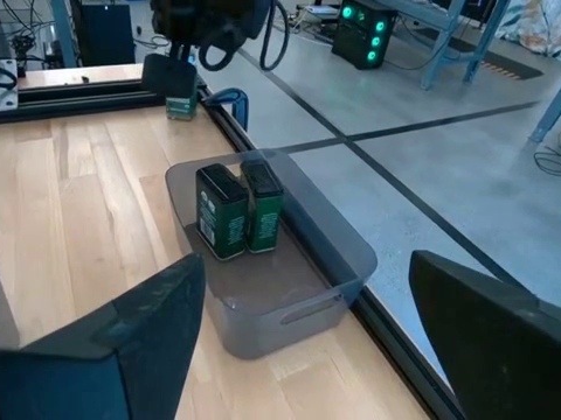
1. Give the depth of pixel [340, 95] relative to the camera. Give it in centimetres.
275.1 centimetres
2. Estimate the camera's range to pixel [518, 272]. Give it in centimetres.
165.2 centimetres
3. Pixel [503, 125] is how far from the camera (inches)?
106.9 inches
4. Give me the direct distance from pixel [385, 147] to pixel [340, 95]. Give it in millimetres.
680 millimetres
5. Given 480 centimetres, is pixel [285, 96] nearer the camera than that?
yes
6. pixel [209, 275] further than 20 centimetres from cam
yes
